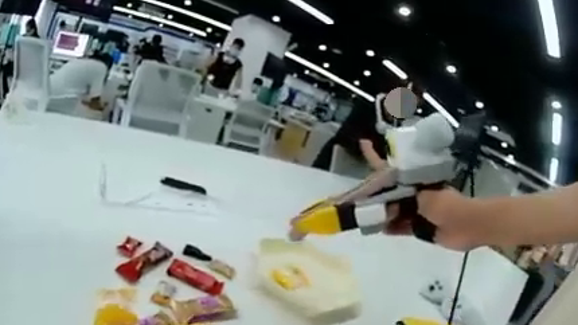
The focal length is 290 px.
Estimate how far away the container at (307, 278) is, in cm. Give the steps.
True size ≈ 20.2 cm
Edges: (253, 258), (359, 303)
Size in the image = sqrt((359 - 253)^2 + (303 - 258)^2) = 115 px
Depth = focal length * true size / size in the image = 290 * 20.2 / 115 = 50.9 cm
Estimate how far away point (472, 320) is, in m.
0.51
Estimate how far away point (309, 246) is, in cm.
58.6
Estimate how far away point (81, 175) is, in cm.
48.5
